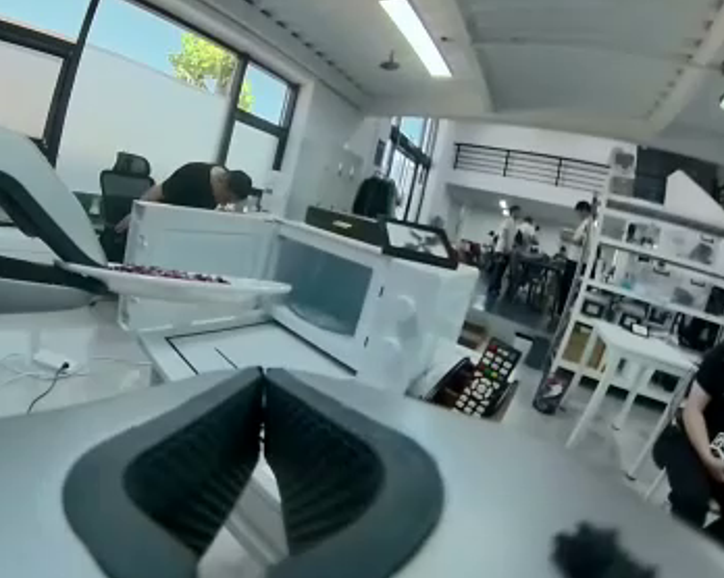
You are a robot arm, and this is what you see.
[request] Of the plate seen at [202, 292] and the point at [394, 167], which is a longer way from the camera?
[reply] the point at [394, 167]
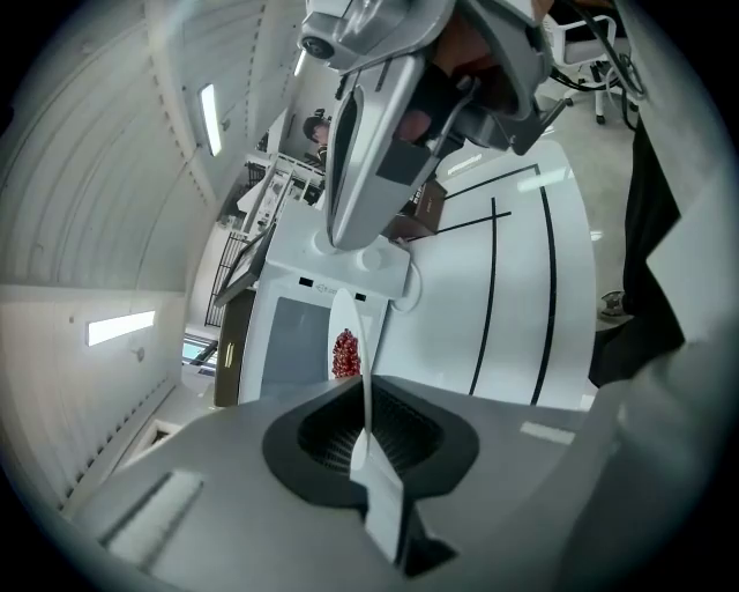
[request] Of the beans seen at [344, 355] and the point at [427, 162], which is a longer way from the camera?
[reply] the beans seen at [344, 355]
